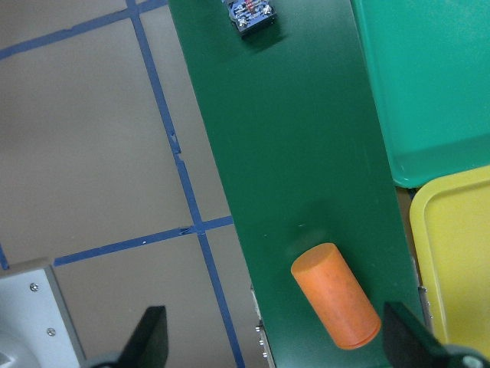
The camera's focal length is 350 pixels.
Prompt: Need the left-right offset of the cylinder near <324, 276> wrt the fingertips.
1. right by 5.3 cm 2. left by 5.3 cm
Response: 1

Prompt: the move, not forward, that aims the claw at the green tray near <426, 47>?
1. right by 17.1 cm, then up by 17.8 cm 2. left by 17.1 cm, then up by 17.8 cm 3. left by 17.1 cm, then down by 17.8 cm 4. right by 17.1 cm, then down by 17.8 cm
Response: 1

Prompt: What distance lies between the yellow tray near <449, 210> and the tips of the gripper?
1. 54.2 cm 2. 17.5 cm 3. 30.8 cm
Response: 3

Prompt: Compute the distance along the gripper's forward axis from the finger tips to the cylinder near <324, 276>.
1. 13.5 cm 2. 53.3 cm 3. 26.8 cm
Response: 1

Prompt: How far ahead of the fingertips, in the direction they point, is the green tray near <426, 47>?
1. 12.0 cm 2. 21.7 cm
Response: 2

